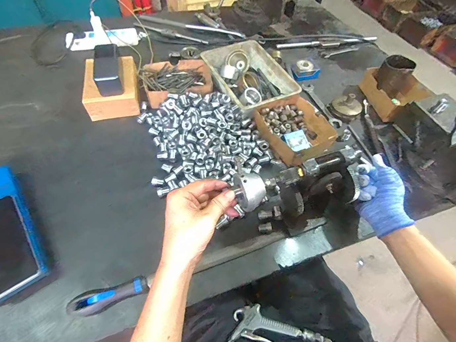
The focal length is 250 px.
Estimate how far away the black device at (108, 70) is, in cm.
59.5
